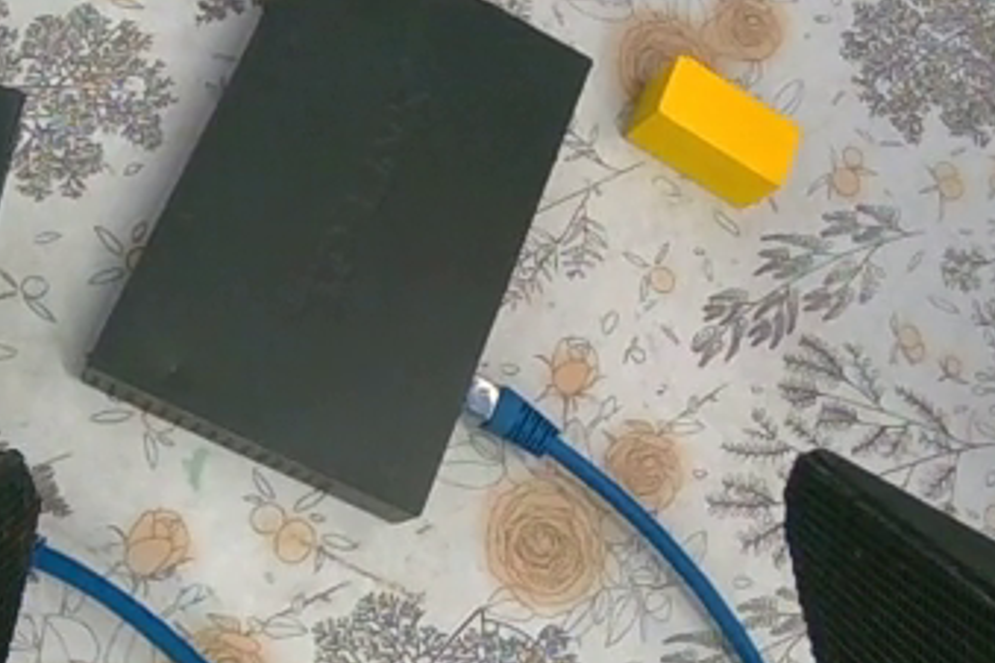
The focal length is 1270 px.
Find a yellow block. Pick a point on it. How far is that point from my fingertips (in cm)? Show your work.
Where the fingertips would meet: pixel (416, 463), depth ≈ 14.9 cm
Yellow block: pixel (708, 127), depth ≈ 41.3 cm
Forward = object depth - fingertip depth = 41.3 - 14.9 = 26.4 cm
Right of the fingertips ≈ 9.2 cm
Down from the fingertips ≈ -7.6 cm
Total distance = √(forward² + right² + down²) = √(26.4² + 9.2² + (-7.6)²) = 29.0 cm
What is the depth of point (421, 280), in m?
0.364
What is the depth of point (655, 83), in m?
0.426
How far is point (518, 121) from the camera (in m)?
0.388
